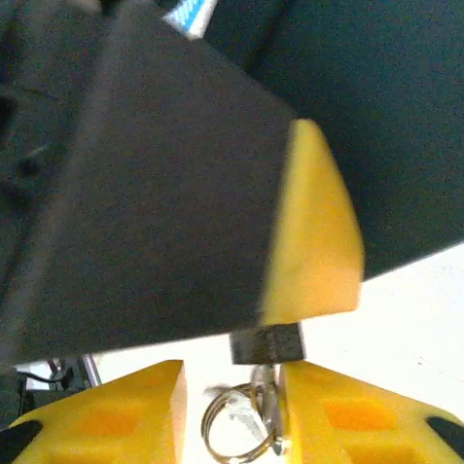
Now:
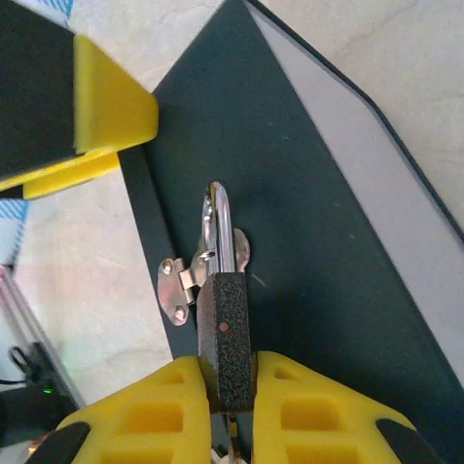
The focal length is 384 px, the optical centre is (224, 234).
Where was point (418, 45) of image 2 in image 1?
out of view
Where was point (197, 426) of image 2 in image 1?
on the gripper
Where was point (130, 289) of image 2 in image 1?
hidden
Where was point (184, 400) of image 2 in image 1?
on the gripper
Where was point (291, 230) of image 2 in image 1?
out of view
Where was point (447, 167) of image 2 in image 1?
out of view
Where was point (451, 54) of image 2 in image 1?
out of view
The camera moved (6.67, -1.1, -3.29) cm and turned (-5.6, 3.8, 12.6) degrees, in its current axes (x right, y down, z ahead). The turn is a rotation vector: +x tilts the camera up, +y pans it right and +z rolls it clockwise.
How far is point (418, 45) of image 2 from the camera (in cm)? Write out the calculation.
Match in image 1: out of view, so can't triangulate
Depth by eye ≈ 20.1 cm
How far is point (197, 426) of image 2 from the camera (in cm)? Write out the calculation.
Match in image 1: it moves with the camera, so can't triangulate
Depth by eye ≈ 6.2 cm
